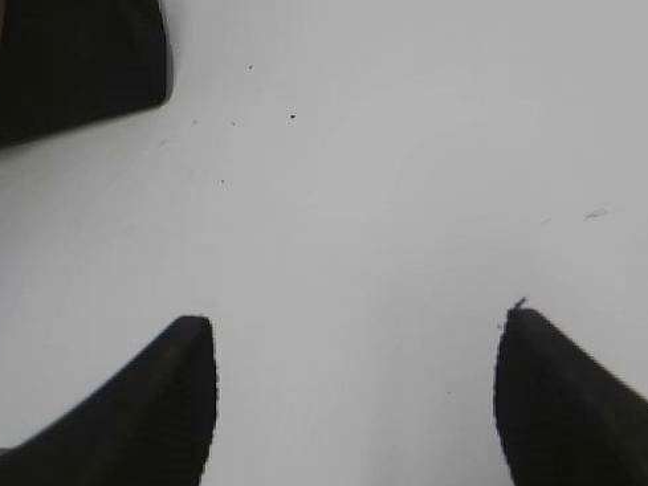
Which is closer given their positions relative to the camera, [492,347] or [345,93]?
[492,347]

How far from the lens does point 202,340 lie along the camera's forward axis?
0.370ft

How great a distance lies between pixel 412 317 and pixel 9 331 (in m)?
0.25

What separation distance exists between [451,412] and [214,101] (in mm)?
290

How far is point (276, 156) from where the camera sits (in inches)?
17.89

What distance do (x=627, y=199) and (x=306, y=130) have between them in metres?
0.22

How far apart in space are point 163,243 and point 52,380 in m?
0.10

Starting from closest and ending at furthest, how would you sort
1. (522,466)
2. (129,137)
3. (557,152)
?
(522,466) → (557,152) → (129,137)

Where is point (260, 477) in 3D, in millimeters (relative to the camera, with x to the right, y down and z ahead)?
(-32, 120, 340)

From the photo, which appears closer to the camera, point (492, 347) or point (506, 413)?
point (506, 413)

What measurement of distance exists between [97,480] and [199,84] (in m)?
0.46

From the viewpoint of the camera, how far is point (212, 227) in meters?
0.43

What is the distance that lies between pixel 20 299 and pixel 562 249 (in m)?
0.34

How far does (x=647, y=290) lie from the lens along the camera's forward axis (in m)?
0.36

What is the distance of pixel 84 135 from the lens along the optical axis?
0.50 m

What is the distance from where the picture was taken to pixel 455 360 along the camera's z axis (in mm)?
354

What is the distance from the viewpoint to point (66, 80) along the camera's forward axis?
0.49 metres

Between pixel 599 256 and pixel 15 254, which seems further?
pixel 15 254

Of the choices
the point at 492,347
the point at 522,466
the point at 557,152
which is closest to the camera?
the point at 522,466

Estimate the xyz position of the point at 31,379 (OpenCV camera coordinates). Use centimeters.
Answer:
(-17.0, 7.9, 39.5)

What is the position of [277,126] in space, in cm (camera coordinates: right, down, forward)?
(-3.3, -8.4, 47.0)

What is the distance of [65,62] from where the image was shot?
481 millimetres

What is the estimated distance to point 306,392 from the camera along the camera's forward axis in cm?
35.9
